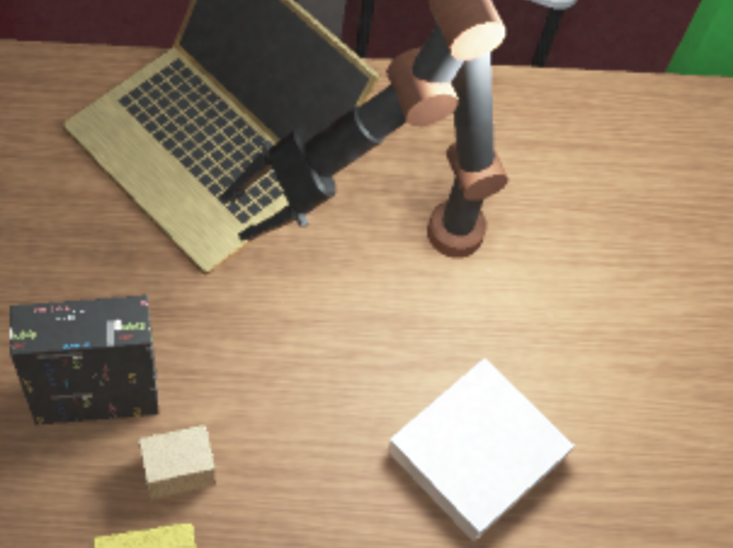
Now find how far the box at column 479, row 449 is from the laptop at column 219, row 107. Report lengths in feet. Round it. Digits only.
2

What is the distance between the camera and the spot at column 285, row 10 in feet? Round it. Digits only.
5

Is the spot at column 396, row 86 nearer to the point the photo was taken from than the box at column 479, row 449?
yes

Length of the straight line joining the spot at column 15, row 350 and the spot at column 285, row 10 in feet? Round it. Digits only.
2

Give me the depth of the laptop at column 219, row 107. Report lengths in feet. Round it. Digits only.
6

